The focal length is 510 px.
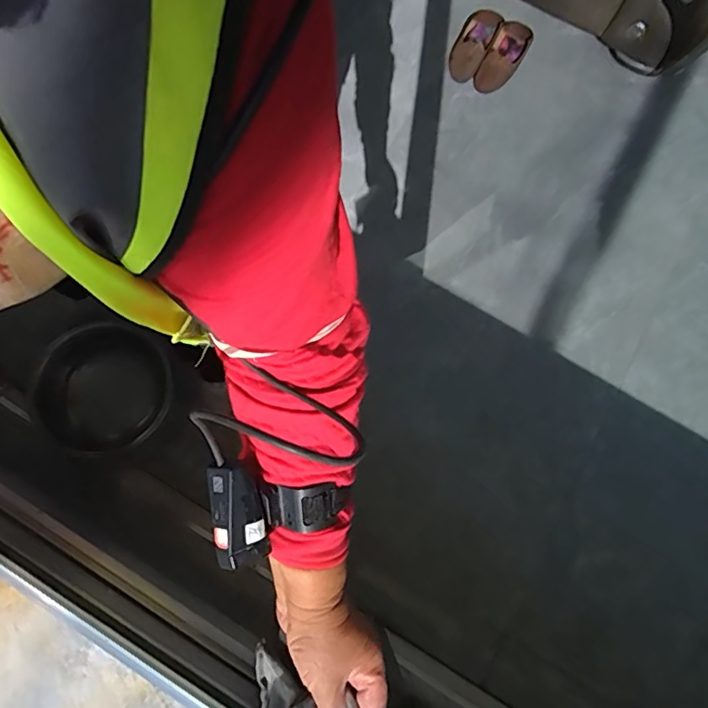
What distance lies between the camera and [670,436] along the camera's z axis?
3.989 feet

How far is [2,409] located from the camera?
108.8cm

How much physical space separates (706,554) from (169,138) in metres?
1.383

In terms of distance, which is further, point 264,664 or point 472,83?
point 472,83

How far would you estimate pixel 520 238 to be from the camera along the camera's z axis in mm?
1300

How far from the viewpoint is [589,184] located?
136.3cm

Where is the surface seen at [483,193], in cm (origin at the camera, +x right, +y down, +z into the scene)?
(34.7, -43.1, 136.5)

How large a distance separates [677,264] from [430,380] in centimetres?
71.4

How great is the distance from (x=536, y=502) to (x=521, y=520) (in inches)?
2.25

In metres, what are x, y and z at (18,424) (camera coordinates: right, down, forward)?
(-0.716, 0.150, 1.086)

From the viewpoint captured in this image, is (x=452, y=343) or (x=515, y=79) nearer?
(x=452, y=343)

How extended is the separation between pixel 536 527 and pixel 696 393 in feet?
1.733

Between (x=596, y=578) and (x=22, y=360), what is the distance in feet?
4.347

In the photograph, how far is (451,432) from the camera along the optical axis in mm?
1196

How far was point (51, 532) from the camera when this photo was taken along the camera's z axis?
1.747 ft

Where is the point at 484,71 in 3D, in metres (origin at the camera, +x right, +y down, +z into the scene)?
(0.355, -0.768, 1.378)

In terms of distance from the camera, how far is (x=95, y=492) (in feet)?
3.507

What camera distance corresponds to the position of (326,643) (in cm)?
37.6

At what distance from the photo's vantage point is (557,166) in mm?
1409

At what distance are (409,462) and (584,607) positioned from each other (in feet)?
1.498

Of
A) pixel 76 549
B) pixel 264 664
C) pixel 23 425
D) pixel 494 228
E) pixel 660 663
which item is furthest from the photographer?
pixel 494 228

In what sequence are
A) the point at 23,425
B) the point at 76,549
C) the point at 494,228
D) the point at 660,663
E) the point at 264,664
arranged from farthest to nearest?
1. the point at 494,228
2. the point at 23,425
3. the point at 660,663
4. the point at 76,549
5. the point at 264,664

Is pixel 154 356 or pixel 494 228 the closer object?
pixel 154 356
